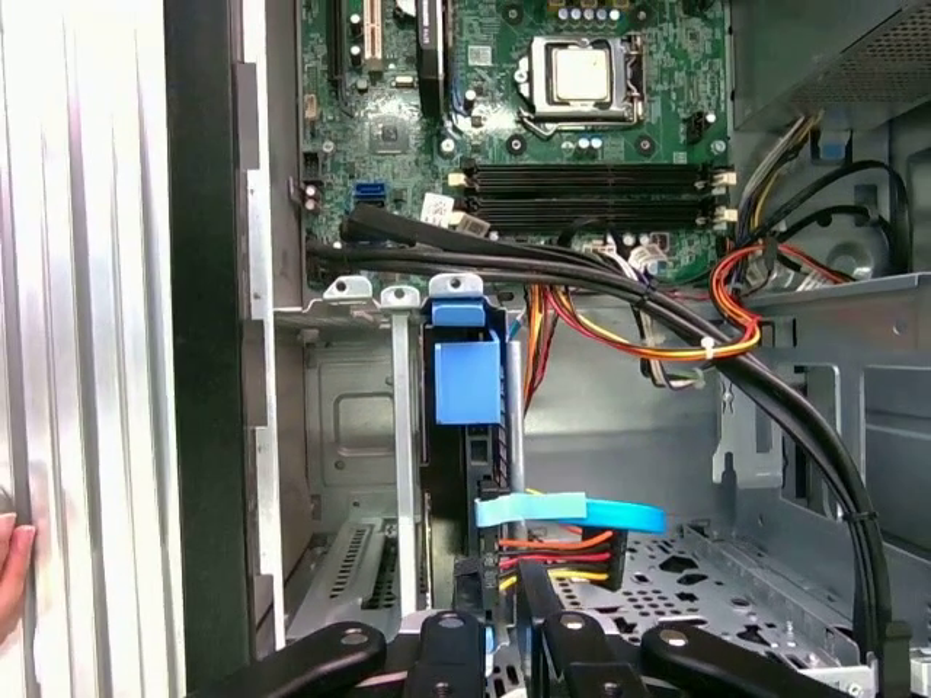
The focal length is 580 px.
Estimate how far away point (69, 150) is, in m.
0.326
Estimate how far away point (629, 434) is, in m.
0.348
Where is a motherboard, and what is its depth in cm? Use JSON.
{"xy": [531, 119], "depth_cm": 32.4}
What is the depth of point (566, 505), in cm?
17.7
